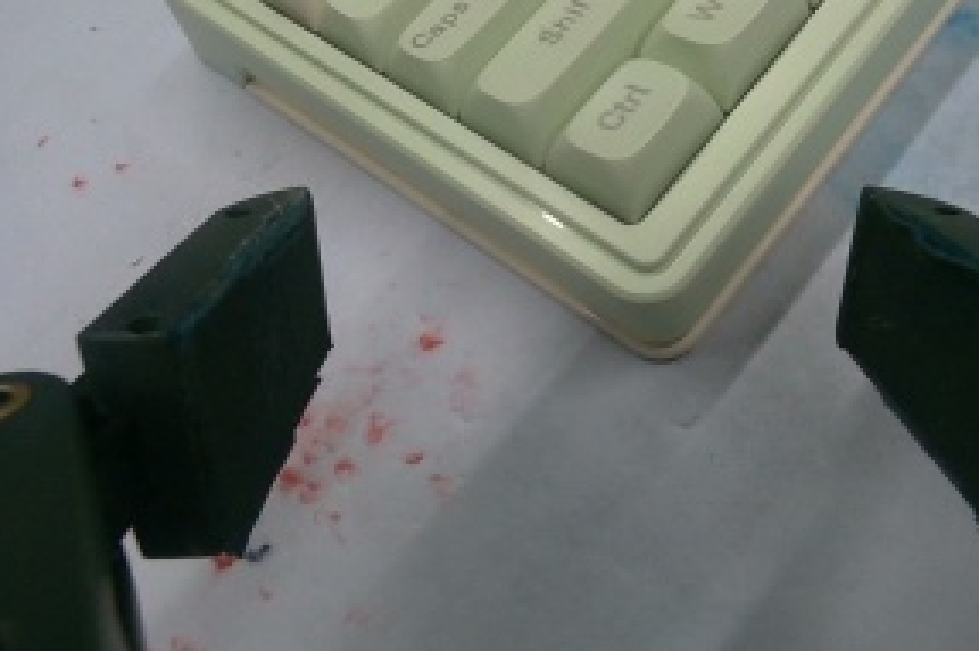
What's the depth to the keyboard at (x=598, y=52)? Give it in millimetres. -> Estimated at 115 mm.
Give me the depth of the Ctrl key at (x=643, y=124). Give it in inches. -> Around 4.2 in.
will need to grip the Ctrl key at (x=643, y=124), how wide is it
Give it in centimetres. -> Close to 2.2 cm.
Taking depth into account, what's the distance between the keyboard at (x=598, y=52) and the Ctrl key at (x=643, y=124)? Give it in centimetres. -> It's about 1.7 cm.
